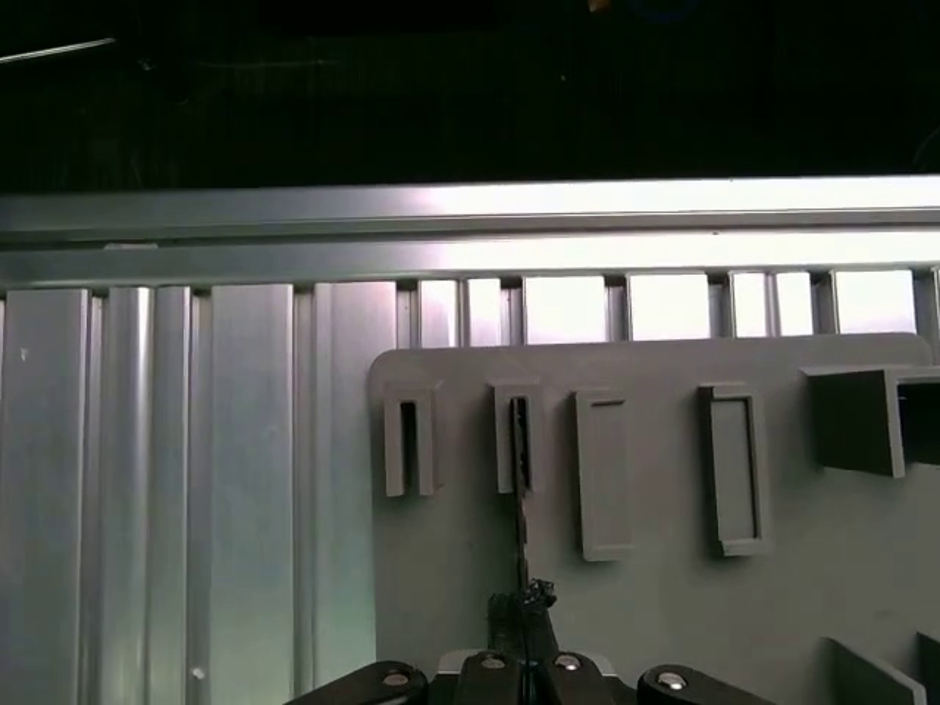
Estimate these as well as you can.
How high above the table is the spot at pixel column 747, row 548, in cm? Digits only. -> 1.9
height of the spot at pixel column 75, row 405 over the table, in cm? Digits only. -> 0.0
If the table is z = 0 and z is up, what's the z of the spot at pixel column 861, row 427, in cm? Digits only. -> 3.3
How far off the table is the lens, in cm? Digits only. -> 21.8
